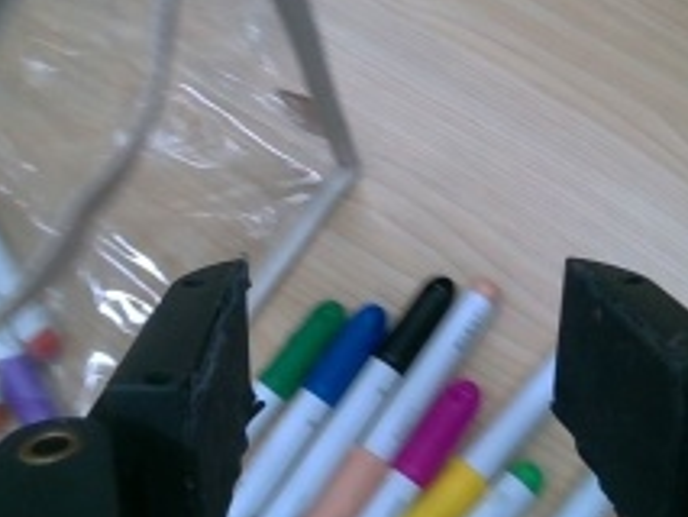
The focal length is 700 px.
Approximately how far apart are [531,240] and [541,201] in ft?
0.07

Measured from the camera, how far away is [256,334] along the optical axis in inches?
12.49

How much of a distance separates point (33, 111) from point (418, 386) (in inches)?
9.67

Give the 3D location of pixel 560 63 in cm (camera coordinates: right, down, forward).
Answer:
(10.9, -9.8, 35.3)

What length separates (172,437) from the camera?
7.2cm

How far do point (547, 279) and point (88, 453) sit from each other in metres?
0.27

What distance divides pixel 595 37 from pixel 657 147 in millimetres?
67

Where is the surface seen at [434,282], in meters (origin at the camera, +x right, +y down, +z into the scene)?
(0.039, 0.011, 0.305)

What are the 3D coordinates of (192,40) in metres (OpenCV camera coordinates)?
(-0.081, -0.116, 0.375)

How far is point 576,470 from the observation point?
287mm

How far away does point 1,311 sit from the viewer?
0.32m

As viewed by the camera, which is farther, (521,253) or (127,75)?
(127,75)

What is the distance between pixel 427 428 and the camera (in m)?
0.28

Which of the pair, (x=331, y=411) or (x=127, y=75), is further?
(x=127, y=75)

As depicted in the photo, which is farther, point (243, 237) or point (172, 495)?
point (243, 237)

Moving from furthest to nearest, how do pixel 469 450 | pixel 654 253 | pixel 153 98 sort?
pixel 153 98 > pixel 654 253 > pixel 469 450

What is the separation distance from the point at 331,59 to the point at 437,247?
0.12 metres

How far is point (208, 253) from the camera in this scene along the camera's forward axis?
1.088 feet

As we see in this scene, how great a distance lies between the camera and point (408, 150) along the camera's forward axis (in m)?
0.34

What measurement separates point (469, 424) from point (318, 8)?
229 mm

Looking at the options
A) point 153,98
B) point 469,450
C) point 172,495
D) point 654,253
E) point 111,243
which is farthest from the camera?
point 153,98

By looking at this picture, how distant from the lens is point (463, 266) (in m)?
0.32

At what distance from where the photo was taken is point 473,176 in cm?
33.5
